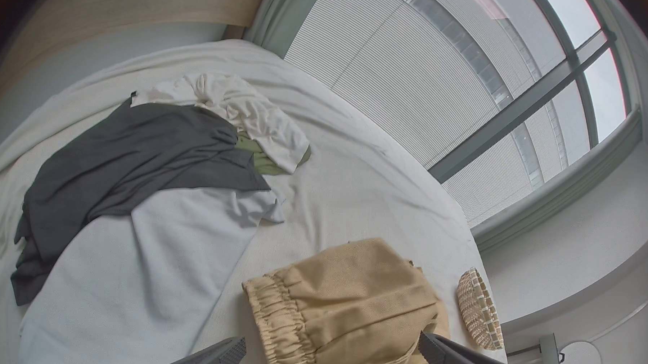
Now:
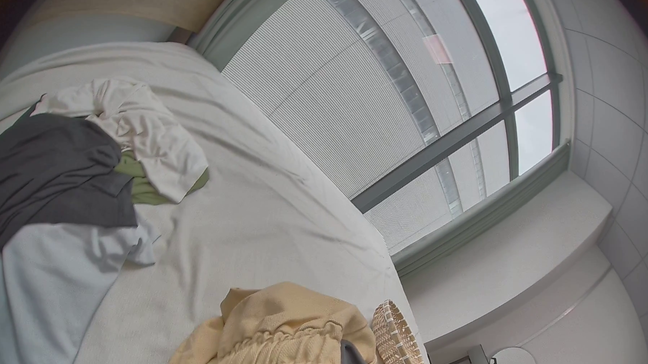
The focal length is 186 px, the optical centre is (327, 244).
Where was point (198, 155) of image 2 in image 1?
[299, 132]
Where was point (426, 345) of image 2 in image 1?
[501, 326]
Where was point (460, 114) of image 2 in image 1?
[530, 72]
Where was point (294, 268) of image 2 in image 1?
[391, 230]
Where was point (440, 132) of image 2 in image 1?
[512, 94]
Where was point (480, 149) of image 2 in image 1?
[556, 111]
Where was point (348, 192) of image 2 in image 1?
[424, 162]
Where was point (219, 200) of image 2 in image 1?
[323, 170]
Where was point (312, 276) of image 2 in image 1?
[406, 238]
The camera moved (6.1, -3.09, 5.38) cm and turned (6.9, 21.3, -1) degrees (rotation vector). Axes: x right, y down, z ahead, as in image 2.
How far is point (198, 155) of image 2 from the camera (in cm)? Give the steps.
In image 1: (299, 132)
Lens distortion: too large to triangulate
Depth by eye ≈ 29.7 cm
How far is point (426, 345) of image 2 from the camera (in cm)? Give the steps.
In image 1: (501, 326)
Lens distortion: too large to triangulate
Depth by eye ≈ 165.8 cm
